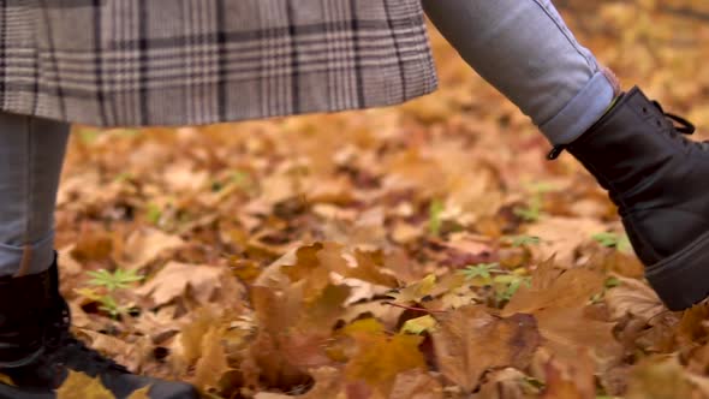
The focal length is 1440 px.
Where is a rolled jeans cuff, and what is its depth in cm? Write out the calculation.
Pixel: (581, 111)
Edge pixels: (550, 141), (609, 82)
Apparent span = √((609 - 550)² + (141 - 82)²) = 83 px
True span ≈ 10.3 cm
Distance = focal length × true span / apparent span = 1440 × 10.3 / 83 = 178.7 cm
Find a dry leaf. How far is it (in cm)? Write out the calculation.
Pixel: (482, 344)
Edge pixels: (435, 351), (538, 334)
Apparent span = √((538 - 435)² + (351 - 334)²) = 104 px
True span ≈ 12.3 cm
Distance = focal length × true span / apparent span = 1440 × 12.3 / 104 = 170.3 cm
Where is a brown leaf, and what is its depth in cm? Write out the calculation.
Pixel: (566, 311)
Edge pixels: (532, 279), (615, 358)
Apparent span = √((615 - 532)² + (358 - 279)²) = 115 px
True span ≈ 14.0 cm
Distance = focal length × true span / apparent span = 1440 × 14.0 / 115 = 175.3 cm
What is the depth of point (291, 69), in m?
1.609
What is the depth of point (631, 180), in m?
1.816
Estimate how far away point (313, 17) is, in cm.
161.1
